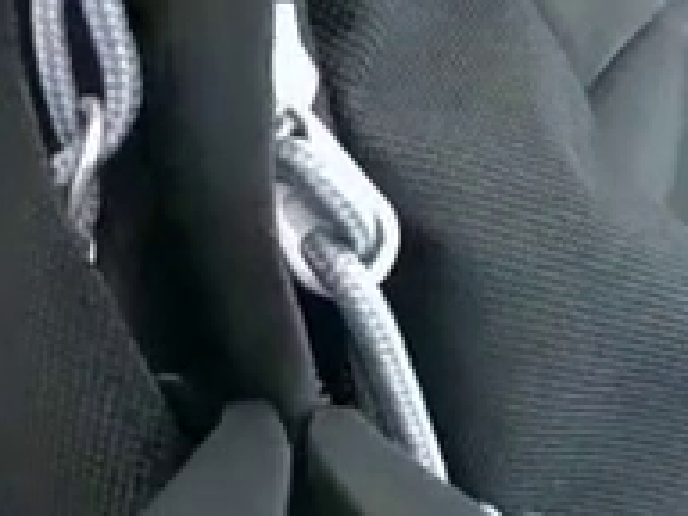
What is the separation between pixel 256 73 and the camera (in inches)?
4.12

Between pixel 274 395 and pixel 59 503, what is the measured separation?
0.078 ft

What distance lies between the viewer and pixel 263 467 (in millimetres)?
89

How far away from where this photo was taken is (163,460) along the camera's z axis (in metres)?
0.110

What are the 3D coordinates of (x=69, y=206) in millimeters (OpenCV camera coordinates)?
(-26, -5, 108)

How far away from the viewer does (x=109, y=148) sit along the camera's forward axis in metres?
0.110

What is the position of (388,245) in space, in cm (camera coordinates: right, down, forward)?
(0.4, -0.1, 12.3)

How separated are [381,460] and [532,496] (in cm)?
6.4

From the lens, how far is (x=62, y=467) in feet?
0.365

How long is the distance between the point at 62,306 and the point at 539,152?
0.241 feet

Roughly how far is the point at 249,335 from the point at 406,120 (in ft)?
0.144

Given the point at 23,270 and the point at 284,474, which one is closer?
the point at 284,474

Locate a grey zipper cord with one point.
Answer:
(345,245)

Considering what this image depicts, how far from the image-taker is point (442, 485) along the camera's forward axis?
0.087m

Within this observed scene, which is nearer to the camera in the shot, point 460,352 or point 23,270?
point 23,270

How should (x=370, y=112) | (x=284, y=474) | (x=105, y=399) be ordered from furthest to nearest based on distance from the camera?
(x=370, y=112) → (x=105, y=399) → (x=284, y=474)

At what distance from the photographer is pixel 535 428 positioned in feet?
0.493

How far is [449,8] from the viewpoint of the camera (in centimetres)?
15.6
